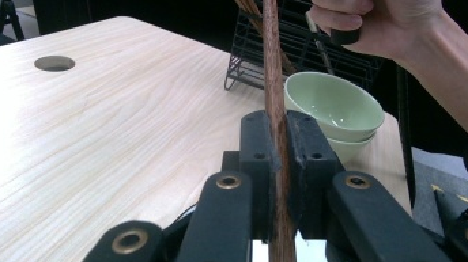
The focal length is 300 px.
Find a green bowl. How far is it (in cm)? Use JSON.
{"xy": [346, 111], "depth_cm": 39.3}
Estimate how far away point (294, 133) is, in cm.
9.1
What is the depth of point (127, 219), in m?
0.254
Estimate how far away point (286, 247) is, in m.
0.081
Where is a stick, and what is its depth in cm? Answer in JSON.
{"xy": [282, 245], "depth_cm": 8.1}
